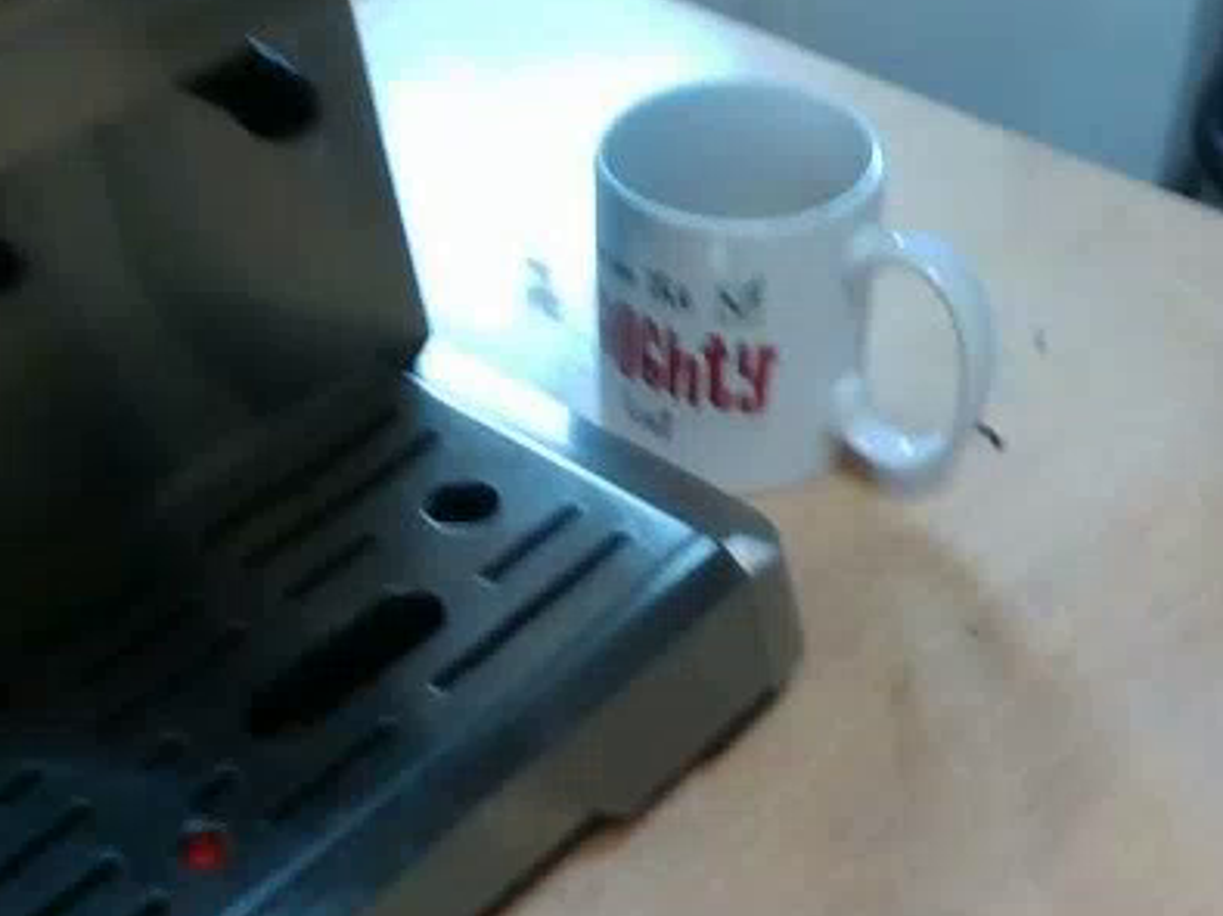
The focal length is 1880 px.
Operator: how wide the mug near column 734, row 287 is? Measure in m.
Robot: 0.106 meters
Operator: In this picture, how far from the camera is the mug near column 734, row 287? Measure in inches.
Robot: 19.5 inches
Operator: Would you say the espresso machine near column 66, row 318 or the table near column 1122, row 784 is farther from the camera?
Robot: the table
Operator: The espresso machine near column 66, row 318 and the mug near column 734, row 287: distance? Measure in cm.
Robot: 17.0 centimeters
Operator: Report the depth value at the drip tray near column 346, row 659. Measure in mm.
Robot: 425 millimeters
